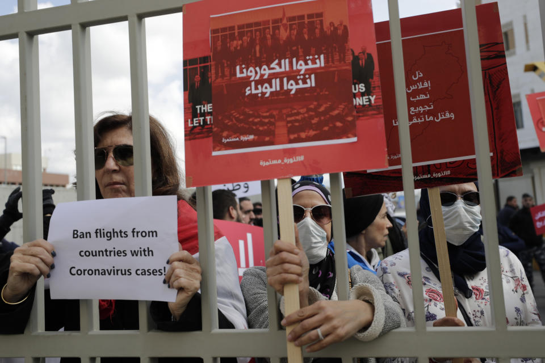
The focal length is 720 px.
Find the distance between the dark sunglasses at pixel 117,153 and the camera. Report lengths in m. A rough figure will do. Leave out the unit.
2.0

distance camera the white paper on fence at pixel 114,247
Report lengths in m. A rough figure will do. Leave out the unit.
1.5

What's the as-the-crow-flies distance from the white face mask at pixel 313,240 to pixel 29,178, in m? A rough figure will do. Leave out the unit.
0.9

